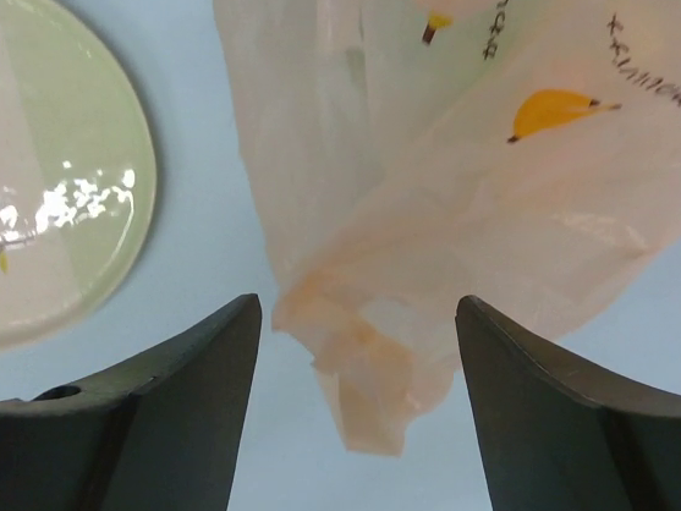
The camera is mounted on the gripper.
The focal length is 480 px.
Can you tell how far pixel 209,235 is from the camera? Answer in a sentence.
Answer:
Pixel 209,235 sits 30.0 cm from the camera.
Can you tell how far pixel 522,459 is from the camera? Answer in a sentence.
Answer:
Pixel 522,459 sits 9.1 cm from the camera.
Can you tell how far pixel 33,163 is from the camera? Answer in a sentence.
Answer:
Pixel 33,163 sits 27.2 cm from the camera.
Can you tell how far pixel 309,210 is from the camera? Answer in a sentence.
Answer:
Pixel 309,210 sits 29.9 cm from the camera.
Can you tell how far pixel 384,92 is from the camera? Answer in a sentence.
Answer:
Pixel 384,92 sits 27.9 cm from the camera.
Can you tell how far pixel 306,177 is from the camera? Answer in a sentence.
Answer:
Pixel 306,177 sits 29.5 cm from the camera.
